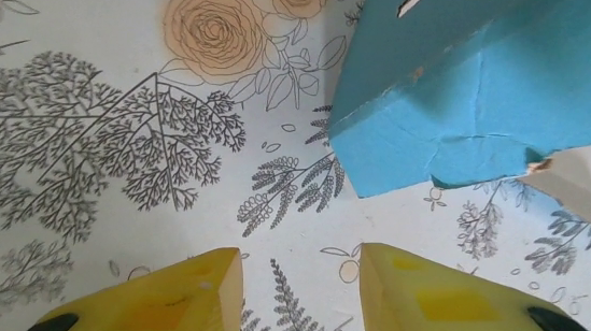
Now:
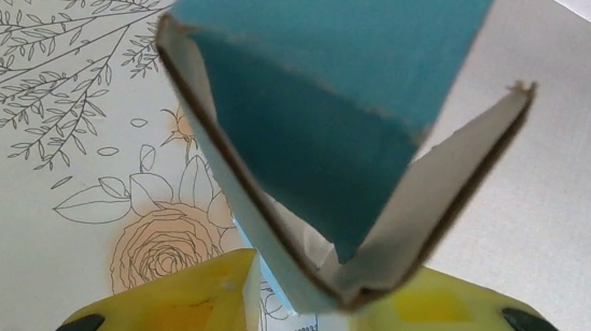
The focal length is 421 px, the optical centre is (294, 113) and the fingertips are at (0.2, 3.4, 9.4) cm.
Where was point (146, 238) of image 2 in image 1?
[197, 4]
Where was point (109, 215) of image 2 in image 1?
out of view
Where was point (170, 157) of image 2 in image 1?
out of view
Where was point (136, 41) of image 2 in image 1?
out of view
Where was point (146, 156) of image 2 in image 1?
out of view
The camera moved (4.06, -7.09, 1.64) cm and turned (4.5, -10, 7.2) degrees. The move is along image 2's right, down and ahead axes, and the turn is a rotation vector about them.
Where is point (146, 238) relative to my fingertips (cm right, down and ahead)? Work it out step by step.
Match in image 1: (197, 4)
Lens distortion: small
With the camera's turn undone = (197, 4) rotated by (-4.5, 10, -7.2) degrees = (263, 49)
Shift in y = 49 - 238 = -189 px
Pixels from centre = 49 - 113 = -64 px
Depth = (focal length · move down - pixels from centre · move ahead) / shift = (421 · (-7.09) - (-64) · 1.64) / (-189) = (-2984.89 - (-104.96)) / (-189) = -2879.93 / (-189) = 15.2 cm
Right of the camera = (x - centre x) · depth / focal length = (146 - 294) · 15.2 / 421 = -5.3 cm
Down from the camera = (y - centre y) · depth / focal length = (238 - 113) · 15.2 / 421 = 4.5 cm
Offset = (right, down, depth) - fingertips = (-5.3, 4.5, 15.2) - (0.2, 3.4, 9.4) = (-5.5, 1.1, 5.8) cm
Between the fingers? no
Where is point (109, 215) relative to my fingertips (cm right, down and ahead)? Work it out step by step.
Match in image 1: out of view, so can't triangulate
Depth ≈ 15.1 cm
Right of the camera = (x - centre x) · depth / focal length = (109 - 294) · 15.1 / 421 = -6.6 cm
Down from the camera = (y - centre y) · depth / focal length = (215 - 113) · 15.1 / 421 = 3.7 cm
Offset = (right, down, depth) - fingertips = (-6.6, 3.7, 15.1) - (0.2, 3.4, 9.4) = (-6.8, 0.3, 5.7) cm
Between the fingers? no
